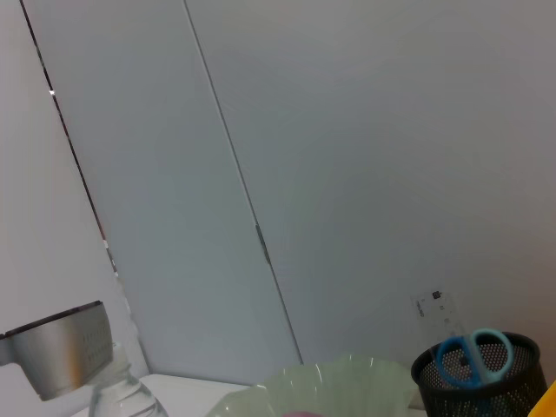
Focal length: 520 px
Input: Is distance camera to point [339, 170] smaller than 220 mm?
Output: no
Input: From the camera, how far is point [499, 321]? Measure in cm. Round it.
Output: 43 cm
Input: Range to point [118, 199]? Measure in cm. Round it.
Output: 83 cm
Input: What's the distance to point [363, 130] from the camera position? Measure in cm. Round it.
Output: 47 cm
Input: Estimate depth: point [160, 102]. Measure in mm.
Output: 676 mm
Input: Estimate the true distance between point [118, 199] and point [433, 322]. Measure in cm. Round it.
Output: 59 cm
